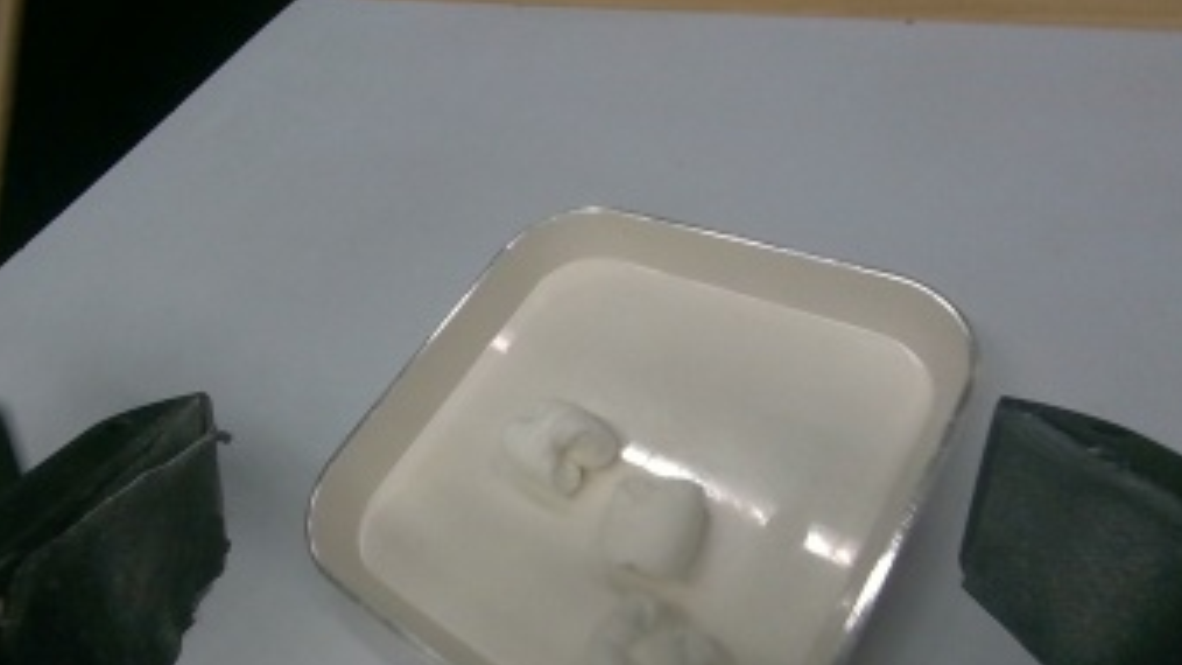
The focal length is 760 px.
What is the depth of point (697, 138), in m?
0.297
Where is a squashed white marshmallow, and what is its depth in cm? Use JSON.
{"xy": [561, 442], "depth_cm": 22.1}
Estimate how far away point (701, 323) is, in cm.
24.1
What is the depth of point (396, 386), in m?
0.246
